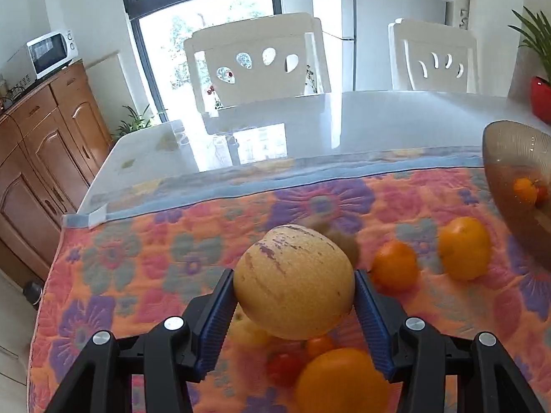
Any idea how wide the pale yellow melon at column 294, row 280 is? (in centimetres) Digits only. 4.7
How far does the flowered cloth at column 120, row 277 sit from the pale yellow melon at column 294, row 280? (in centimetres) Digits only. 22.9
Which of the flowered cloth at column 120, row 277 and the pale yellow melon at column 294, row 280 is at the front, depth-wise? pale yellow melon
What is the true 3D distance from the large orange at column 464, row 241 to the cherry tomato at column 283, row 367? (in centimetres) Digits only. 16.9
